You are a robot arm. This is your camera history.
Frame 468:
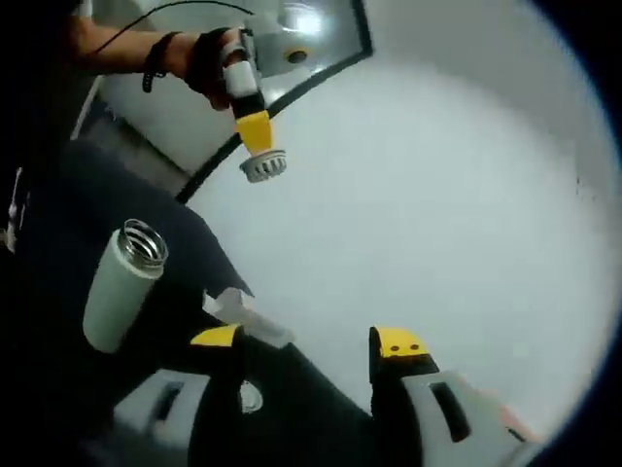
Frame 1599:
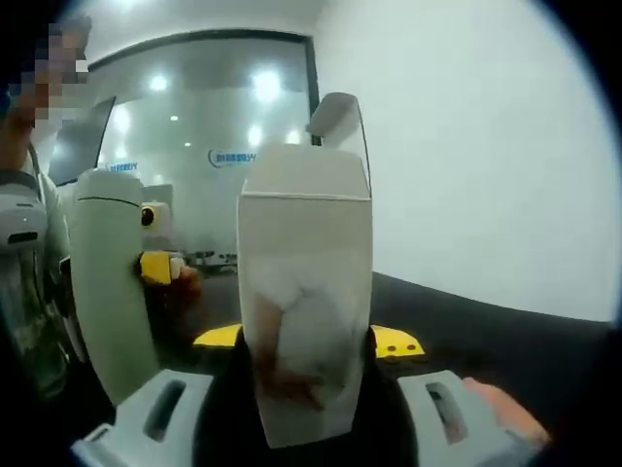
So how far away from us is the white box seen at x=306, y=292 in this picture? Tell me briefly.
It's roughly 3.5in from the lens.
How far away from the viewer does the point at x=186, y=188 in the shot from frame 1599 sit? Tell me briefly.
Roughly 33.1in from the viewpoint.
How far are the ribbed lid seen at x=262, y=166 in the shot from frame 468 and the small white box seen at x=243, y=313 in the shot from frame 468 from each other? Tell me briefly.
My estimate is 14.3in.
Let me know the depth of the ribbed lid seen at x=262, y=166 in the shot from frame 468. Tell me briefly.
About 5.8in from the camera.
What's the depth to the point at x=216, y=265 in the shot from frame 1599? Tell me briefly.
The camera is 35.6in from the point at x=216, y=265 in the shot from frame 1599.
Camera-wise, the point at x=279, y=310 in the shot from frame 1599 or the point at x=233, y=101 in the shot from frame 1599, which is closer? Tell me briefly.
That would be the point at x=279, y=310 in the shot from frame 1599.
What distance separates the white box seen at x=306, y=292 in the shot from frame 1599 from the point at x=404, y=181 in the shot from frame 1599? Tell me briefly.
They're about 21.4in apart.
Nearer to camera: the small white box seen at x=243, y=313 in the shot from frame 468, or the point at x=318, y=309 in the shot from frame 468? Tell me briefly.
The small white box seen at x=243, y=313 in the shot from frame 468 sits closer.
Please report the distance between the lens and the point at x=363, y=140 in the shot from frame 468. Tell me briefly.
I'd say 29.9in.
